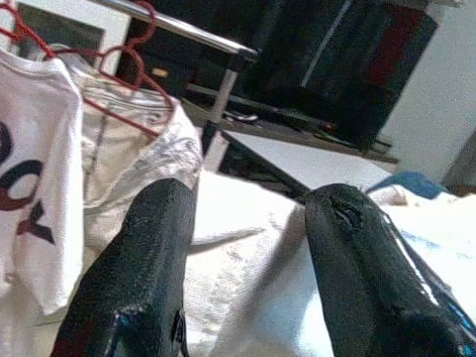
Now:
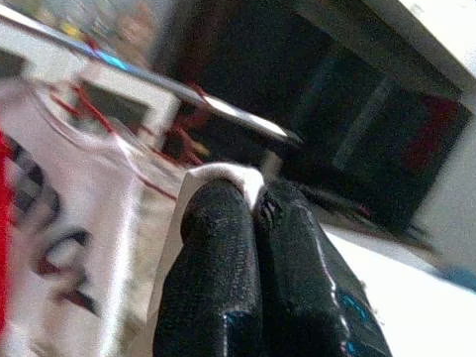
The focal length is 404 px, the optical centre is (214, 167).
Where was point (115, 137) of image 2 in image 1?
[55, 61]
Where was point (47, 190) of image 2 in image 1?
out of view
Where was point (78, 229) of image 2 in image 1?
[29, 159]
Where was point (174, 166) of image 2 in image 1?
[130, 91]
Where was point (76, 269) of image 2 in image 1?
[32, 201]
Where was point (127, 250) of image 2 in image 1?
[82, 176]
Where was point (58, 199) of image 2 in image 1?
[6, 131]
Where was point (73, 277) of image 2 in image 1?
[30, 209]
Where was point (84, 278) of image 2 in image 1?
[40, 209]
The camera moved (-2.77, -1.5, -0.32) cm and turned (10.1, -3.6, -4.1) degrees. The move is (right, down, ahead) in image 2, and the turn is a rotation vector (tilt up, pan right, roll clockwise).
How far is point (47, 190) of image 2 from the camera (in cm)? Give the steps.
In image 1: out of view, so can't triangulate
Depth by eye ≈ 58.3 cm
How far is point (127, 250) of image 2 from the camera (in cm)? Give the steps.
In image 1: (82, 176)
Lens distortion: small
With the camera's turn undone = (82, 176) rotated by (-10.1, 3.6, 4.1) degrees = (105, 239)
Shift in x = 105 - 127 = -22 px
Pixels from centre = 105 - 214 = -109 px
Depth = (focal length * move right - pixels from centre * move ahead) / shift = (404 * (-2.77) - (-109) * (-0.32)) / (-22) = (-1119.08 - 34.88) / (-22) = -1153.96 / (-22) = 52.5 cm
